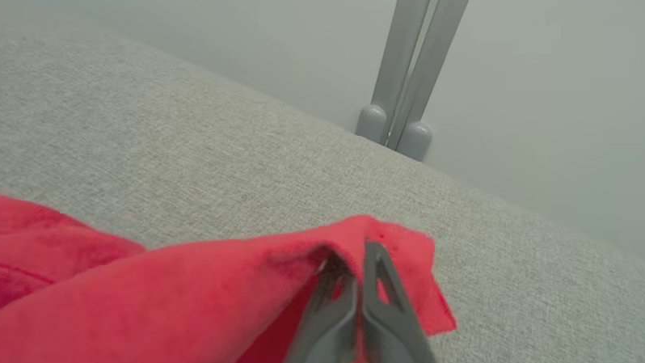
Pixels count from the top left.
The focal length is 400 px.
Let me know the depth of the point at x=555, y=144. I need it in cm.
Answer:
49.0 centimeters
Any idea how far the grey upright post at x=410, y=35 is from the point at x=521, y=272? I need it in cm.
Answer:
36.6 centimeters
Distance, the point at x=588, y=308 to the point at x=598, y=65? I need it in cm.
Answer:
33.4 centimeters
Which one is more in the foreground, the point at x=131, y=44 or the grey upright post at x=410, y=35?
Answer:
the point at x=131, y=44
